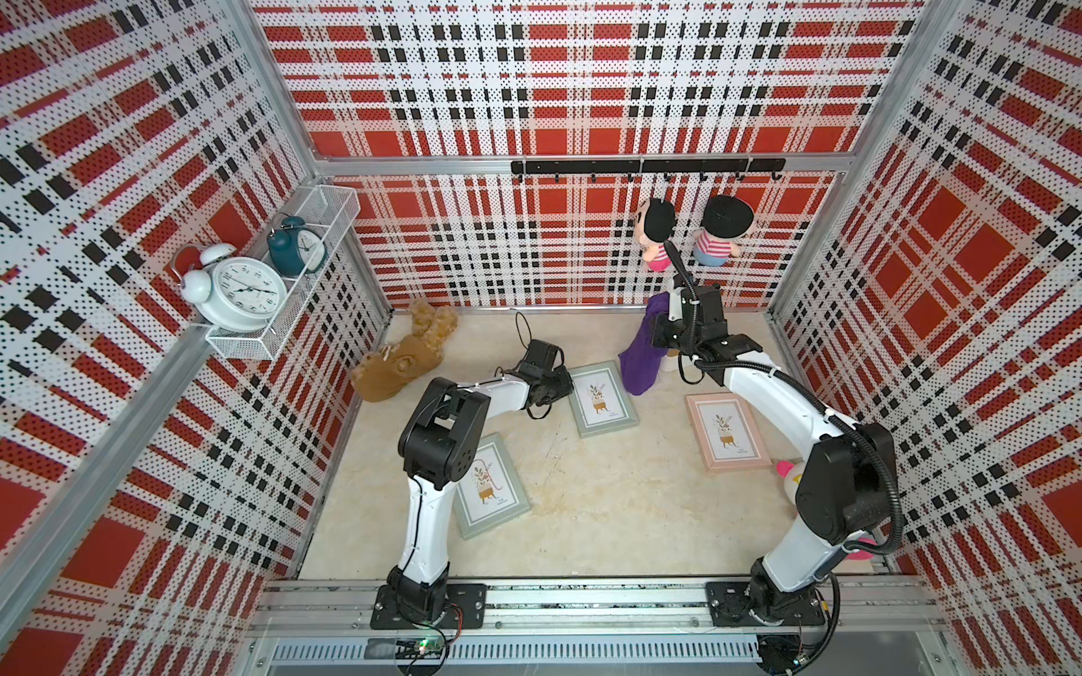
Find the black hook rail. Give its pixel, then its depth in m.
(737, 166), 0.901 m
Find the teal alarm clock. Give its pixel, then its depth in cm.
(296, 249), 72.1 cm
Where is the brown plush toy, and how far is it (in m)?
(380, 373), 0.988 m
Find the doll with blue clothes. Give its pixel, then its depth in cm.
(724, 218), 93.9 cm
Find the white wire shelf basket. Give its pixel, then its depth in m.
(331, 210), 0.921 m
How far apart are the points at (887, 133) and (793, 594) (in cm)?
90.2
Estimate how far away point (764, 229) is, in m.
1.078
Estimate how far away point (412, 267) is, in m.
1.165
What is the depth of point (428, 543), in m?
0.612
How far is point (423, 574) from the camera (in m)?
0.630
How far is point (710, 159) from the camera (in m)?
0.919
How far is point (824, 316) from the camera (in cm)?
106.4
